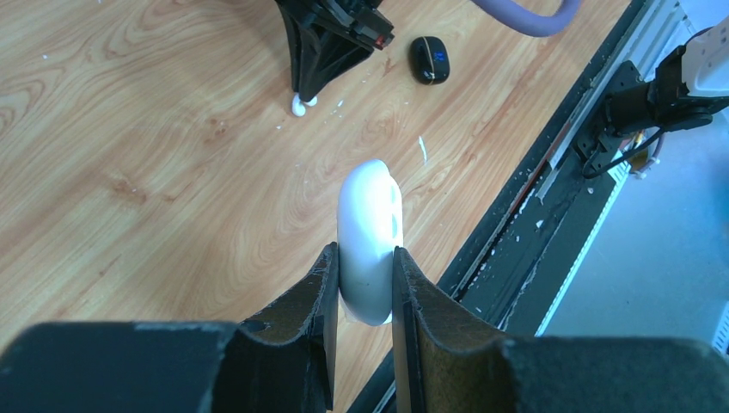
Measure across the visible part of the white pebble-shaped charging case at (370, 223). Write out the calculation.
True size ≈ 6.4 cm
Opposite edges: (370, 161), (370, 324)
Size in the image = 324 − 161 = 163 px
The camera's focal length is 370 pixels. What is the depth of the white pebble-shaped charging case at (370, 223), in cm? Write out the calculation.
Depth = focal length × true size / size in the image = 370 × 6.4 / 163 = 14.5 cm
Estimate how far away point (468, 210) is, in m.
0.443
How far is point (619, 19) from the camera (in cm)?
59.4
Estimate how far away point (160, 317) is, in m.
0.308
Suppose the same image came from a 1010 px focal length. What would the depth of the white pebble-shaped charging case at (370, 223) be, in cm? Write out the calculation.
Depth = focal length × true size / size in the image = 1010 × 6.4 / 163 = 39.7 cm
